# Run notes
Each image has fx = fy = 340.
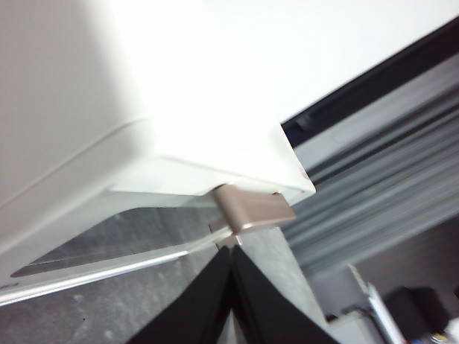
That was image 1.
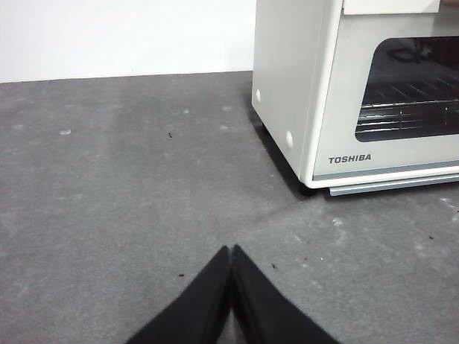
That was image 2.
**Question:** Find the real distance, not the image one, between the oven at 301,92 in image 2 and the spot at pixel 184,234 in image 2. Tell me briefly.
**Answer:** My estimate is 6.4 inches.

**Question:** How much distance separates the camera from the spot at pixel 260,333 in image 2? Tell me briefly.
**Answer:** Maybe 2.7 inches.

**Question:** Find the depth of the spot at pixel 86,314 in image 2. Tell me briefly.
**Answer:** The depth is 9.3 inches.

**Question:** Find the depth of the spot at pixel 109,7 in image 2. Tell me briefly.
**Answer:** The depth is 24.0 inches.

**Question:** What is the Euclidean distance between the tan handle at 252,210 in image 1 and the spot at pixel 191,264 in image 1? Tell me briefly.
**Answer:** Looks like 12.4 inches.

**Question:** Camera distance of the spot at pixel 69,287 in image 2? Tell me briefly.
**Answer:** It's about 10.1 inches away.

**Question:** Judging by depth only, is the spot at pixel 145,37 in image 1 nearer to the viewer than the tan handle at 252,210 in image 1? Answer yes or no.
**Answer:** Yes

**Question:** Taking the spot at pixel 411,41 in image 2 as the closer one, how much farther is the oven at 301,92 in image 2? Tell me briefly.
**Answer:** Approximately 1.5 inches.

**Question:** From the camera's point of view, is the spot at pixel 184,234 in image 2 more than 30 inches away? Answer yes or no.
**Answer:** No

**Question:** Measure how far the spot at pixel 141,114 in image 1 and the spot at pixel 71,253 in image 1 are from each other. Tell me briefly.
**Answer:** About 9.9 inches.

